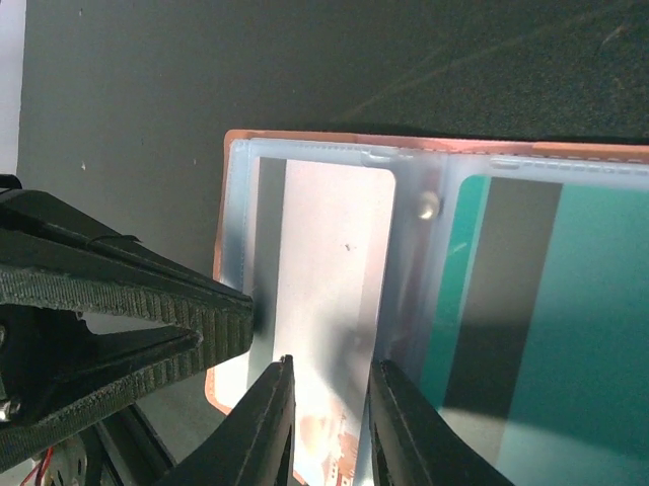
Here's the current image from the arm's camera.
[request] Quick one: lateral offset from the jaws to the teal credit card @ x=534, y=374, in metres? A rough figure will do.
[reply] Right by 0.04 metres
